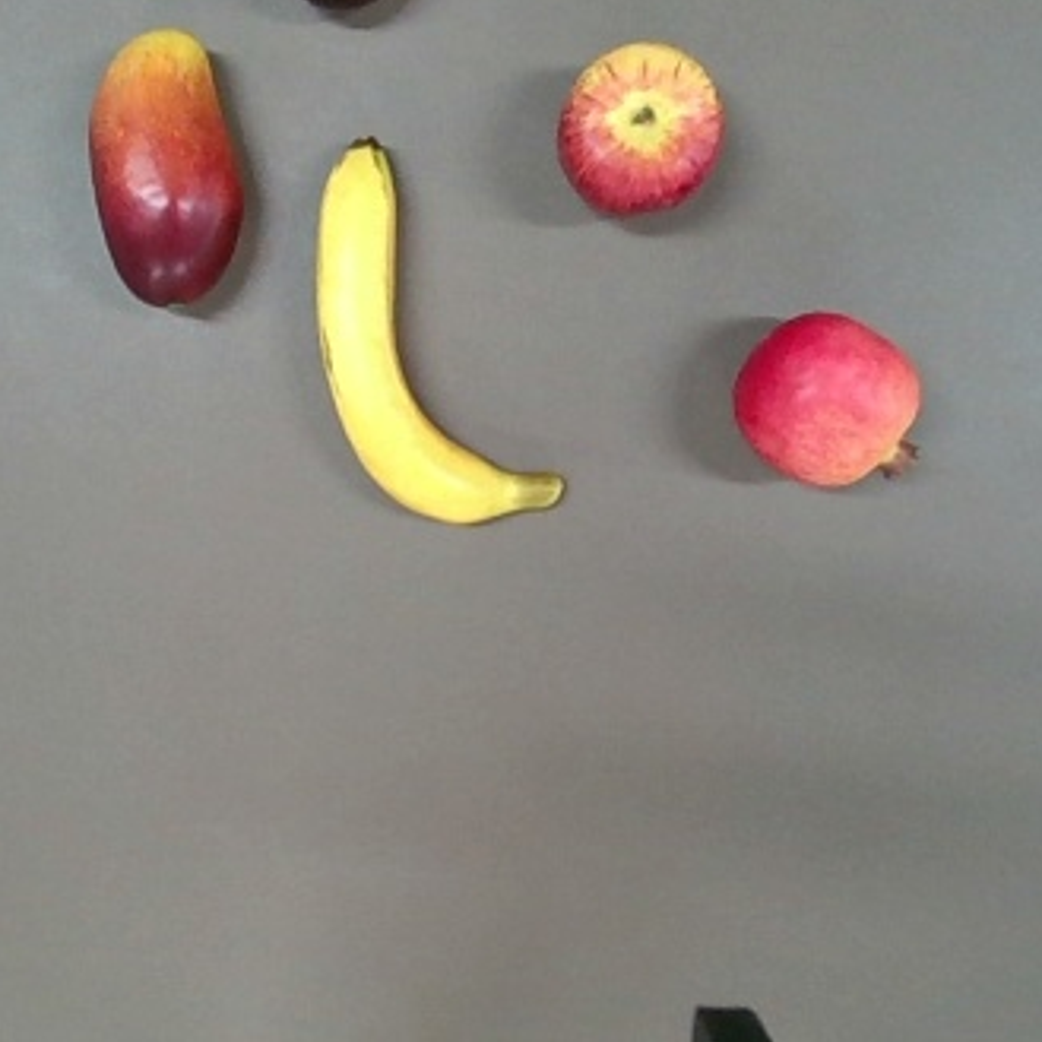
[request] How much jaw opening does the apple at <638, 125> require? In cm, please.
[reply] About 7.0cm, judging by the image.
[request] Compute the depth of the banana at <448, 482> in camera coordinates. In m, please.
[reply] 0.586m or so.
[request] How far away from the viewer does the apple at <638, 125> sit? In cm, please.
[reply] It's roughly 51.7cm from the lens.
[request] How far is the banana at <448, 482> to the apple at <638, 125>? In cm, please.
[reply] About 17.8cm.
